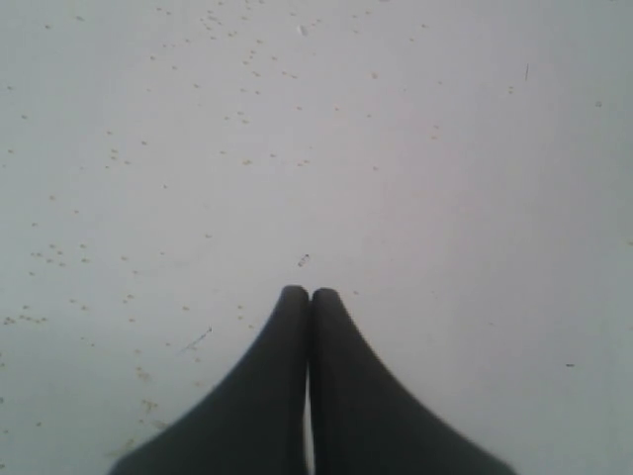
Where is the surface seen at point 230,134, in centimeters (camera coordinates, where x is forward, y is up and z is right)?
(27.0, 4.6, -4.7)

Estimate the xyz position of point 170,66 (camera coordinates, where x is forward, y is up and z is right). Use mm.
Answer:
(277, 85, -82)

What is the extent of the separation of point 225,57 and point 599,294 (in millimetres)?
241

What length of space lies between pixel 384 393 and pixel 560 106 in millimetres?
257

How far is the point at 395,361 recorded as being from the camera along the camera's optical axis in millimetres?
247

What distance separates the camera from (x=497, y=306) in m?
0.255

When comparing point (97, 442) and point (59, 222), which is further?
point (59, 222)

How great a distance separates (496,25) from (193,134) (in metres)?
0.188

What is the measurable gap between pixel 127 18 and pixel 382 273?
0.670 ft

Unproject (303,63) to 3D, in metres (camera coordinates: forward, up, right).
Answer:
(0.281, 0.089, -0.007)

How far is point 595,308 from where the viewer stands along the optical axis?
0.257 m

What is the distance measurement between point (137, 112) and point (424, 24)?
173 millimetres

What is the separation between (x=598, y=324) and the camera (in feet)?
0.838

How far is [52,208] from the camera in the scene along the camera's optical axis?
25.6 centimetres

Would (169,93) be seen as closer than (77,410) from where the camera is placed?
No

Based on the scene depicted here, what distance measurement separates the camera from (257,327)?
24.8 centimetres

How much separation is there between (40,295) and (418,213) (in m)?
0.199

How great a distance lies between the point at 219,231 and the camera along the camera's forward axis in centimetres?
25.8

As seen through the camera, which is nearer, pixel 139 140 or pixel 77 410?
pixel 77 410

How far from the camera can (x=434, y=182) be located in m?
0.269

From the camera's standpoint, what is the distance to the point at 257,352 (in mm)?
92
